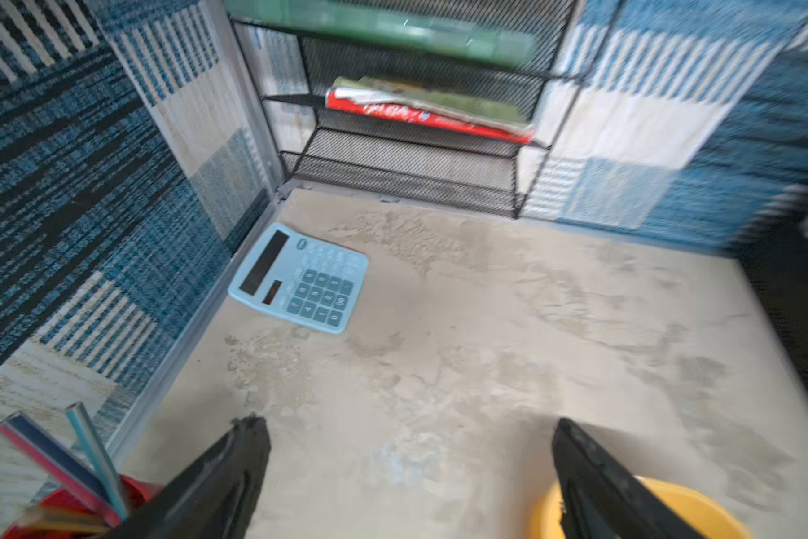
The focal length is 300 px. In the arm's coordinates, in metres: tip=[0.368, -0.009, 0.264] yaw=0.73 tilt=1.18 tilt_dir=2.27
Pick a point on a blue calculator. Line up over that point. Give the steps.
Blue calculator: at (303, 279)
Going straight down, the gripper lands at: (391, 503)
Error right in the picture ≈ -0.127 m
Error up in the picture ≈ 0.224 m
Picture right, in the arm's axes = (cos(yaw), sin(yaw)) = (cos(0.73), sin(0.73)) = (0.745, 0.667)
Picture up, in the arm's axes = (-sin(yaw), cos(yaw)) = (-0.667, 0.745)
Move = error right × picture right + error up × picture up = -0.127 × (0.745, 0.667) + 0.224 × (-0.667, 0.745) = (-0.244, 0.082) m
Goal = tip + move = (0.368, -0.009) + (-0.244, 0.082) = (0.124, 0.073) m
Distance to move = √((-0.244)² + 0.082²) = 0.257 m
Lined up before moving (within 0.02 m)? 0.257 ≥ 0.02, so no
